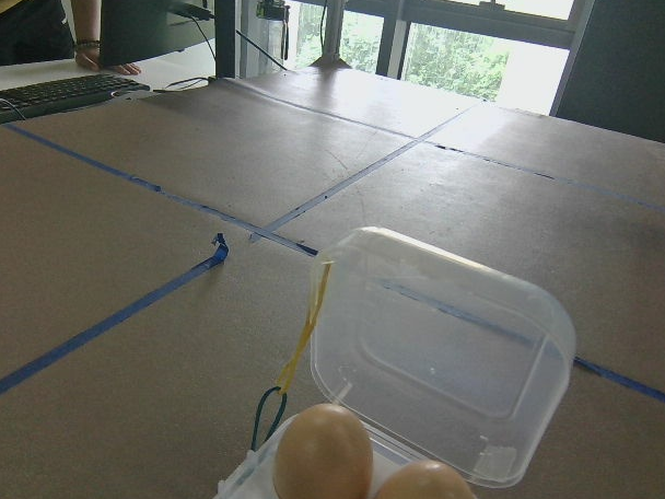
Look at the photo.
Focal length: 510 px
**Work out how far the point at (328, 229) is from the camera's viewpoint. [centimeters] Reply in plain English.**
50.0 cm or so.

**Is the point at (197, 222) less than 30 cm from the camera? Reply YES or NO.**
NO

**Which is the more faraway one, the point at (421, 263) or the point at (103, 476)? Reply in plain English.**
That would be the point at (103, 476).

